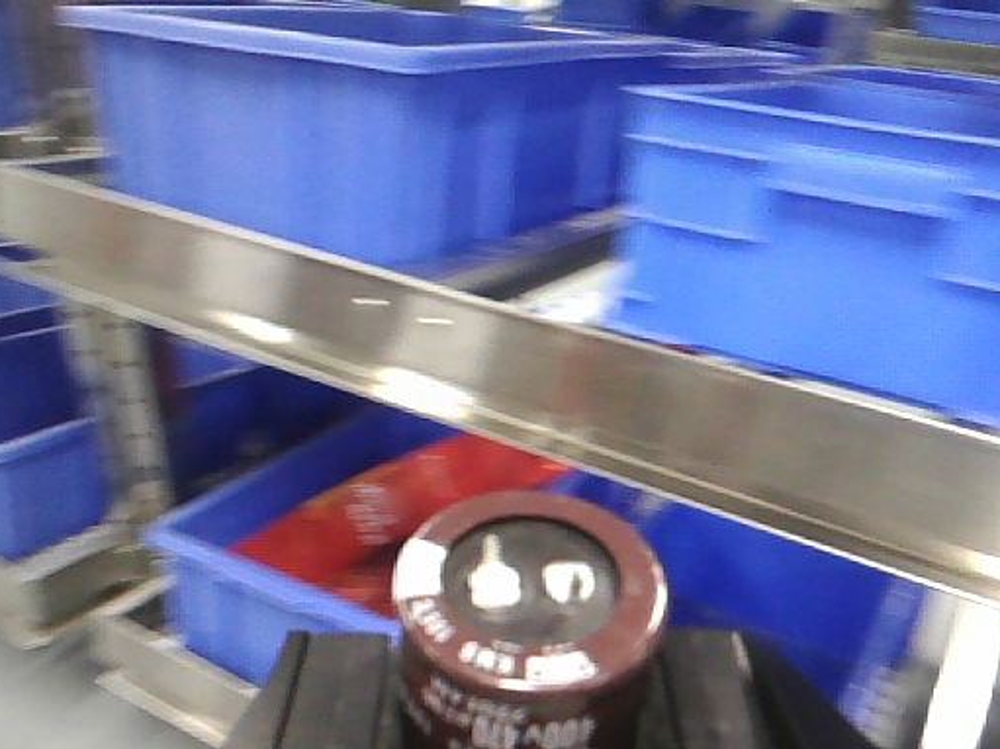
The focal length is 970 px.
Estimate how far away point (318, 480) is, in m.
1.288
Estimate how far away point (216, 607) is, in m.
1.093
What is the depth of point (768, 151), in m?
0.589
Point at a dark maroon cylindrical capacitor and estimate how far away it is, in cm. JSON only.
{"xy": [531, 675], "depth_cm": 9.8}
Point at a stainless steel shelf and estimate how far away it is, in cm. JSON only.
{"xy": [541, 382], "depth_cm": 67.5}
